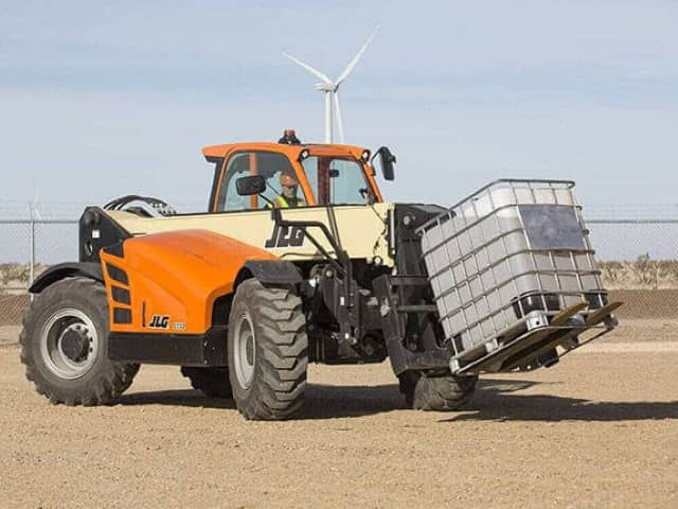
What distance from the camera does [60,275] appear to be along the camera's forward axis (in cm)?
1627

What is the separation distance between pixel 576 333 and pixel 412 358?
143 cm

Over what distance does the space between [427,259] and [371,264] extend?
35.8 inches

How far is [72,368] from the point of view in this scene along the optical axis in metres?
15.8

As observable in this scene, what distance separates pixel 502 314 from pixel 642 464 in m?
2.23

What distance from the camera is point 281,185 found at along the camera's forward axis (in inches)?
589

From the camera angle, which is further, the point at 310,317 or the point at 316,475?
the point at 310,317

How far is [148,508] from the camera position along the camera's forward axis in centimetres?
902

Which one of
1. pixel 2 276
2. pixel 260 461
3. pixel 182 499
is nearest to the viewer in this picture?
pixel 182 499

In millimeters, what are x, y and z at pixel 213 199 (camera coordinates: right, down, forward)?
(-1270, -552, 15539)

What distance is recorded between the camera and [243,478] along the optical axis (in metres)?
10.2

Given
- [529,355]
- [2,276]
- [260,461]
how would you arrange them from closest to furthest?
[260,461] < [529,355] < [2,276]

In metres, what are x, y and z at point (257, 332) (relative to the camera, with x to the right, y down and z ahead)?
(-0.71, 0.68, 13.45)

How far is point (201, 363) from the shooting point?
1429 cm

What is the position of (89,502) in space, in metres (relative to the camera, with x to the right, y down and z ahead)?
(-1.50, 1.49, 9.27)

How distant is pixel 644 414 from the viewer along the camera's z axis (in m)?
14.4

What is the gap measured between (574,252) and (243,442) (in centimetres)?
319

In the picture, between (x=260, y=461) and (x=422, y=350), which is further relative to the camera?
(x=422, y=350)

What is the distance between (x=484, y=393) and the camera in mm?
17344

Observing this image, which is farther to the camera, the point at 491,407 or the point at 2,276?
the point at 2,276

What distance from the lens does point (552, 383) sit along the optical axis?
61.4 feet

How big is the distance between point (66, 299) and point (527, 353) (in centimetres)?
507

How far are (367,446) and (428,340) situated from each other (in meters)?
2.07
